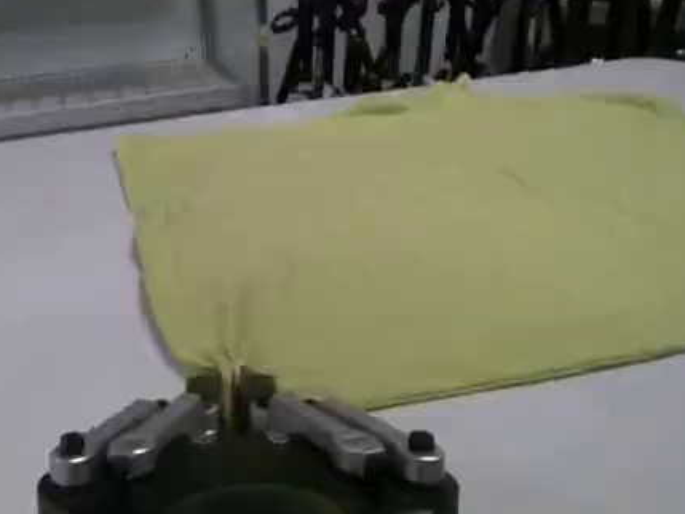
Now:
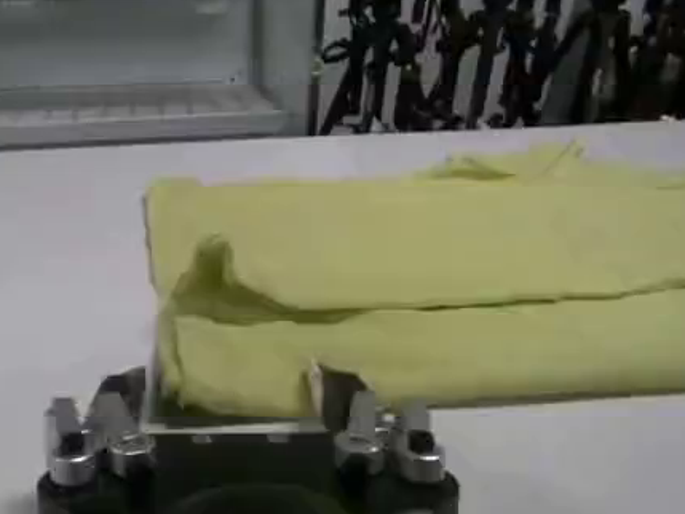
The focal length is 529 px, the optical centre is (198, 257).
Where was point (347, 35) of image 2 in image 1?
[293, 4]
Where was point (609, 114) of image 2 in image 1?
[547, 61]
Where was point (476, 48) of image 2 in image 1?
[417, 7]
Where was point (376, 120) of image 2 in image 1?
[327, 85]
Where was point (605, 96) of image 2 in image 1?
[543, 44]
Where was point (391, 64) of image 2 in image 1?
[338, 29]
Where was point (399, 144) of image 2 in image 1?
[343, 106]
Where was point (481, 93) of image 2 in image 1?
[426, 50]
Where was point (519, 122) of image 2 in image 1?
[464, 75]
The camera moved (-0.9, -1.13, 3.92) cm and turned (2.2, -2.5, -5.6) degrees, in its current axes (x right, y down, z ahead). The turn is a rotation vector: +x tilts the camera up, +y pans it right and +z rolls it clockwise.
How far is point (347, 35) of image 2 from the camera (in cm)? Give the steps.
In image 1: (293, 4)
Lens distortion: small
Corrected for the turn = (293, 4) rotated by (-2.2, 2.5, 5.6) degrees = (338, 38)
Disparity in x = 338 − 347 = -9 px, too small to triangulate
Depth ≈ 128.5 cm
